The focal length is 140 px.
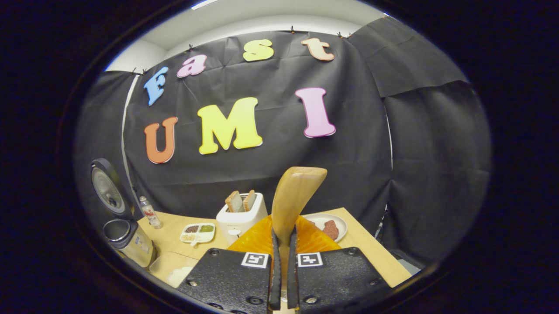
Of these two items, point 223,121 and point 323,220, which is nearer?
point 323,220

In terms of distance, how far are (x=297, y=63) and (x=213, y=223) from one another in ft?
3.56

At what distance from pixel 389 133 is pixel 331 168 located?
468 millimetres

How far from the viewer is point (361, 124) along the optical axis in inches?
26.01

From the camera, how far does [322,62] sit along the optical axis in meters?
0.65

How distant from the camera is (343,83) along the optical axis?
64.4 centimetres

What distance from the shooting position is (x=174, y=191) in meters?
0.66

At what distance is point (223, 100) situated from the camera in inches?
26.61

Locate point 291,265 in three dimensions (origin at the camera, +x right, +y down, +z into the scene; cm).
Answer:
(0.6, 7.1, 6.0)

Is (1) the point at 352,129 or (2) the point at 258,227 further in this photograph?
(1) the point at 352,129

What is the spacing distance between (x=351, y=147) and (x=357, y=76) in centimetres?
54.3

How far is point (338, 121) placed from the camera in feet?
2.19

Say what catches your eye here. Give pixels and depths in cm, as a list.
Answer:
- wooden spoon (294, 198): 9.8 cm

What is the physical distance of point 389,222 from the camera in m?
0.66

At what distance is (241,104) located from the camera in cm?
68.1

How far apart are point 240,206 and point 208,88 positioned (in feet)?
2.50

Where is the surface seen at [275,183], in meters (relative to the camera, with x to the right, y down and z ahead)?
(-0.025, 0.135, 0.693)

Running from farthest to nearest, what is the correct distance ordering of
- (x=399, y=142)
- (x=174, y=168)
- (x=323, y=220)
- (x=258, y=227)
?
1. (x=174, y=168)
2. (x=399, y=142)
3. (x=323, y=220)
4. (x=258, y=227)
